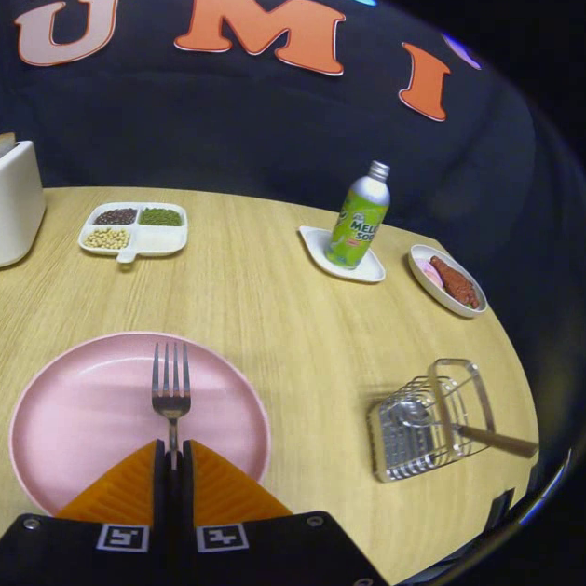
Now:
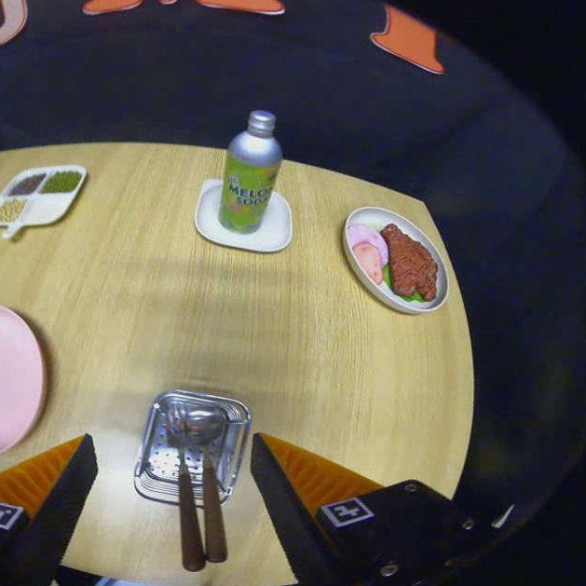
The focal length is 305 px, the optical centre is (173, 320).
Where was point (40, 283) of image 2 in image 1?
[184, 314]
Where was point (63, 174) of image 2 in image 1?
[156, 210]
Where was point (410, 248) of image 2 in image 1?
[452, 272]
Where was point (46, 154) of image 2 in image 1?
[116, 192]
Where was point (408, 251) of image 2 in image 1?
[452, 274]
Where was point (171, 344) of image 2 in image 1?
[349, 361]
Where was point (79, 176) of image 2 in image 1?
[177, 213]
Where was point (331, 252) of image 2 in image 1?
[407, 280]
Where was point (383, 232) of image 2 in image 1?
[431, 262]
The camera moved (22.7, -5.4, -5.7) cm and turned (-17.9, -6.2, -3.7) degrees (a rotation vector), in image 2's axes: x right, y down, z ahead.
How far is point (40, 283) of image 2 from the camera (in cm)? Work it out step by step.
In image 1: (184, 314)
Lens distortion: too large to triangulate
Depth ≈ 37.3 cm
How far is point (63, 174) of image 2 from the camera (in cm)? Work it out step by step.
In image 1: (156, 210)
Lens distortion: too large to triangulate
Depth ≈ 43.9 cm
